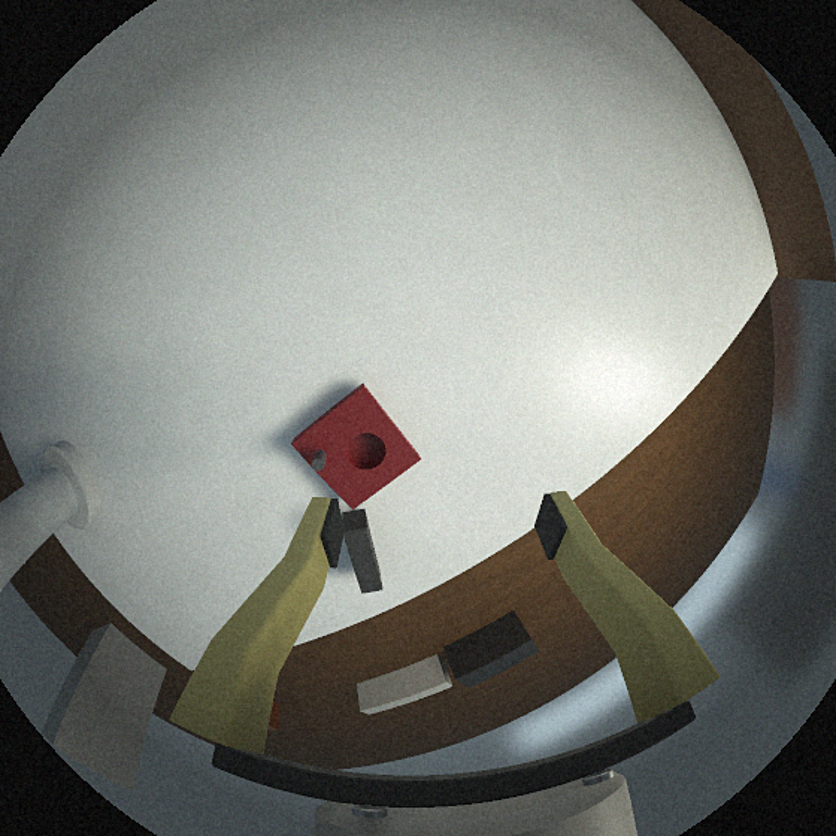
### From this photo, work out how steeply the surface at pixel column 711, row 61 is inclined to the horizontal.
roughly 90 deg

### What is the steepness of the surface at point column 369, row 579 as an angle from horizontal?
roughly 1 deg

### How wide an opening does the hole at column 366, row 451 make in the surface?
roughly 27 millimeters

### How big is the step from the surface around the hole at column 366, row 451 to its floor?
roughly 12 millimeters

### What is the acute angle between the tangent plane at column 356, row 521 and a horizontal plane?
roughly 89 deg

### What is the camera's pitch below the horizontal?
roughly 71 deg

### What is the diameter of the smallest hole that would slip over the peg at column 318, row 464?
roughly 8 millimeters

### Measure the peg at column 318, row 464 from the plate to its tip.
roughly 17 millimeters

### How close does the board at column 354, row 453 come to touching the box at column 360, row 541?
roughly 8 millimeters

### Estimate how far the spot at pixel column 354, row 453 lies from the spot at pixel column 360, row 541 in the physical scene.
roughly 64 millimeters

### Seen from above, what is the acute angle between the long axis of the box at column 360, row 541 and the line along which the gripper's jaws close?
roughly 84 deg

